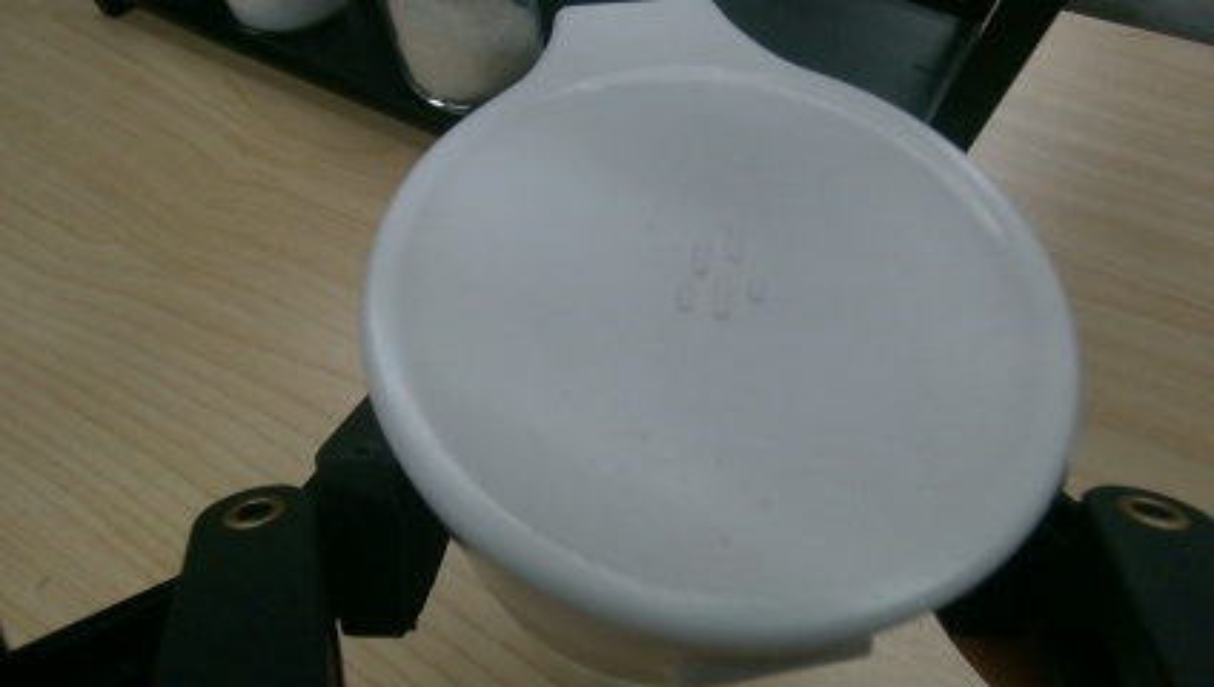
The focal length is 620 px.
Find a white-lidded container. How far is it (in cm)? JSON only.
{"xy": [717, 356], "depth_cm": 6.9}
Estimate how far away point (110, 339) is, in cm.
21.7
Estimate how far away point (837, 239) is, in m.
0.08
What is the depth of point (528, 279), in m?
0.07
